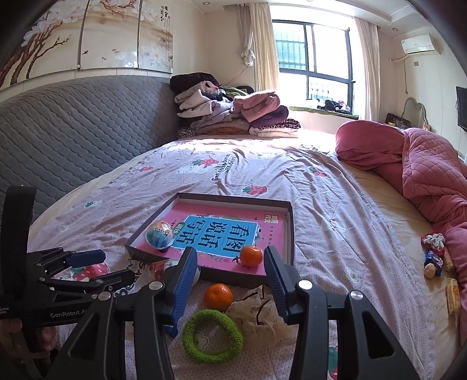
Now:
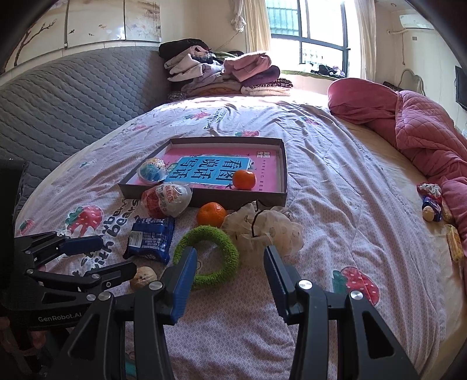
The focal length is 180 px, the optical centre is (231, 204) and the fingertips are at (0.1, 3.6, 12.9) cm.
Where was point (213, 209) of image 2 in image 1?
[220, 293]
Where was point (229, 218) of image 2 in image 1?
[236, 306]
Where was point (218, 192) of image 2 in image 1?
[225, 272]
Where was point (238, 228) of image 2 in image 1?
[244, 315]
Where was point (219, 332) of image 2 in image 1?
out of view
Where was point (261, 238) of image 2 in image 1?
[265, 326]
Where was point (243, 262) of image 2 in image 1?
[247, 344]
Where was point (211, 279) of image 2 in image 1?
[218, 359]
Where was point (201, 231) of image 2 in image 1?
[208, 315]
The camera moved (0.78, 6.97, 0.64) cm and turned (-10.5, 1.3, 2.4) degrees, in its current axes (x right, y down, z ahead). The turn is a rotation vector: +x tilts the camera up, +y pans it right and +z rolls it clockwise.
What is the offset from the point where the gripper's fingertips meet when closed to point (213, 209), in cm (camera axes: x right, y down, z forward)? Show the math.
In image 1: (220, 293)
Lens distortion: too large to triangulate
Depth ≈ 22.8 cm
Right of the camera = (x - centre x) * depth / focal length = (213 - 231) * 22.8 / 180 = -2.3 cm
Down from the camera = (y - centre y) * depth / focal length = (209 - 204) * 22.8 / 180 = 0.6 cm
Offset = (right, down, depth) - fingertips = (-2.3, 0.6, 22.8) - (0.1, 3.6, 12.9) = (-2.4, -3.0, 9.9) cm
Between the fingers? no
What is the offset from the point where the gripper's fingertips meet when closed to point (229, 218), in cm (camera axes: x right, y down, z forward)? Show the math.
In image 1: (236, 306)
Lens distortion: too large to triangulate
Depth ≈ 20.9 cm
Right of the camera = (x - centre x) * depth / focal length = (229 - 231) * 20.9 / 180 = -0.2 cm
Down from the camera = (y - centre y) * depth / focal length = (218 - 204) * 20.9 / 180 = 1.6 cm
Offset = (right, down, depth) - fingertips = (-0.2, 1.6, 20.9) - (0.1, 3.6, 12.9) = (-0.3, -2.0, 8.0) cm
Between the fingers? no
